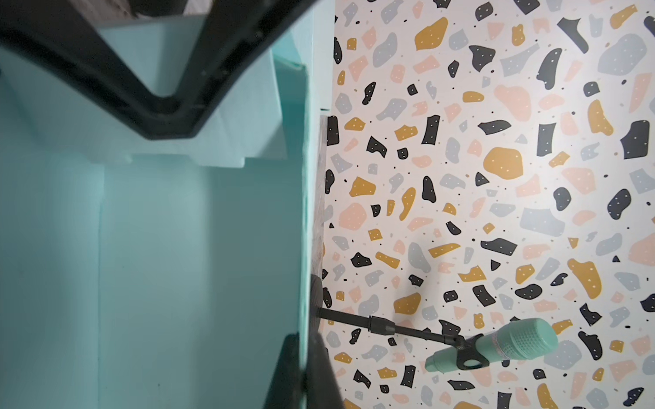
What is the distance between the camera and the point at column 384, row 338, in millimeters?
686 mm
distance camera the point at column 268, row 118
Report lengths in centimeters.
8.5 cm
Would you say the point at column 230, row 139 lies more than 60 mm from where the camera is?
yes
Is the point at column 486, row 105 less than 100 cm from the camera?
yes
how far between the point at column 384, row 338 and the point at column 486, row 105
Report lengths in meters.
0.491 m
